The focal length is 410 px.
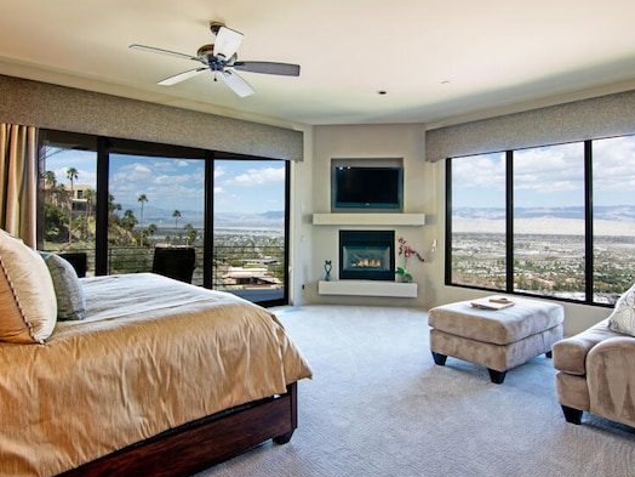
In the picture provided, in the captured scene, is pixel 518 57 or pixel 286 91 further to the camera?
pixel 286 91

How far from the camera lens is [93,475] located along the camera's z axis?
1.54m

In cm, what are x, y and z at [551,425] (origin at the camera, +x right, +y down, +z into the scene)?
(138, 110, 251)

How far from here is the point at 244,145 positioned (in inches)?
199

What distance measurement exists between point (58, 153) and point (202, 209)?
1656 mm

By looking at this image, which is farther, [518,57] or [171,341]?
[518,57]

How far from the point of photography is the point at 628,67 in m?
3.81

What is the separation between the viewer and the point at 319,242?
5.93m

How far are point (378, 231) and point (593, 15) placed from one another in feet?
11.4

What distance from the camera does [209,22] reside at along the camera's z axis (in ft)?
9.34

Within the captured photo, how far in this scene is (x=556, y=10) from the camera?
2.81 m

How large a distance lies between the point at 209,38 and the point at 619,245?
14.6ft

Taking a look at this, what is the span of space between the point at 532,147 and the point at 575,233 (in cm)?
106

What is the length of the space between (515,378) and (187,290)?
8.38ft

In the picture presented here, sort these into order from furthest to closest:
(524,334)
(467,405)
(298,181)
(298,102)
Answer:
(298,181) → (298,102) → (524,334) → (467,405)

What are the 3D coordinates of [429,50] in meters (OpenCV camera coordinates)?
(0.92, -1.55, 3.42)

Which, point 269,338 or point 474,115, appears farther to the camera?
point 474,115

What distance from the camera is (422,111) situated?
520cm

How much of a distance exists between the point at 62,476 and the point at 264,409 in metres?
0.92

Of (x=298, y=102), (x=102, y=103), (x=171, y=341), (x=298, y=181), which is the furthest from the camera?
(x=298, y=181)

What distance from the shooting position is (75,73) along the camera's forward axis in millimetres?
3733

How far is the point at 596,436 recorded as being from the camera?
239cm

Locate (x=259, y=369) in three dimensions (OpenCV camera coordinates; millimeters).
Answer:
(-294, 662, 2062)
